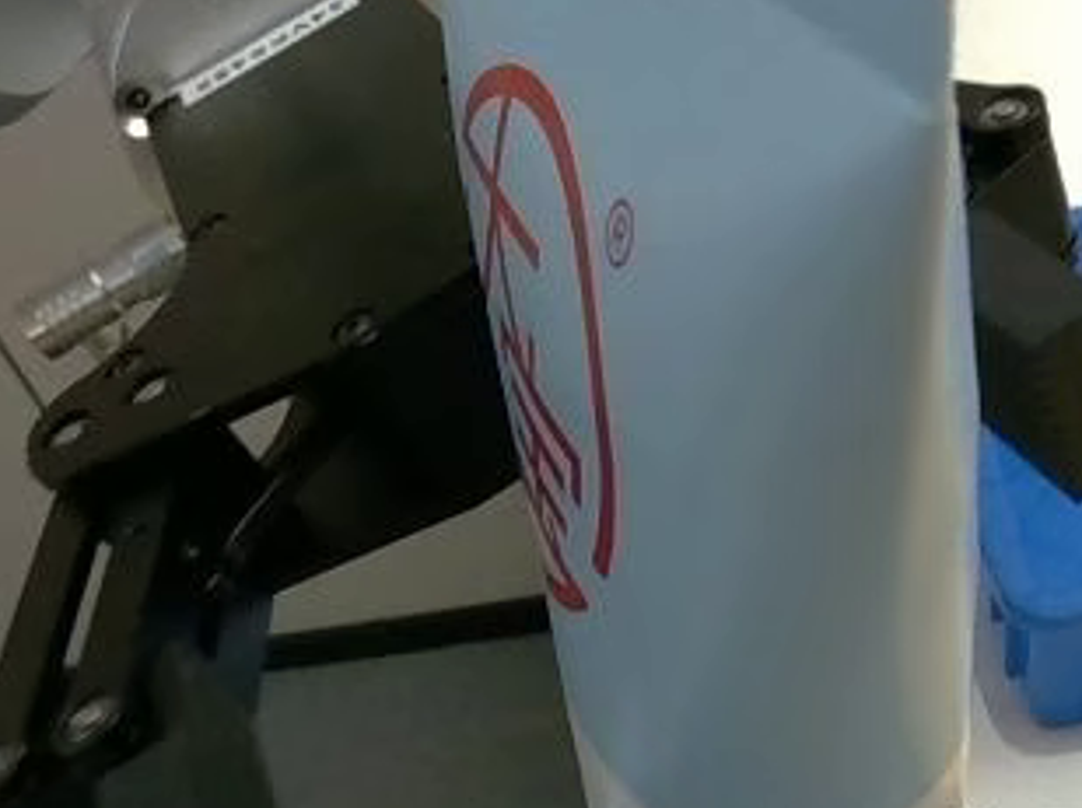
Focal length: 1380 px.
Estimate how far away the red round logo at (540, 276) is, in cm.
10.3
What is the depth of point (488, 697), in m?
1.305
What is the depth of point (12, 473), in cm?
114.0
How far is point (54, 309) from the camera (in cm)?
19.3
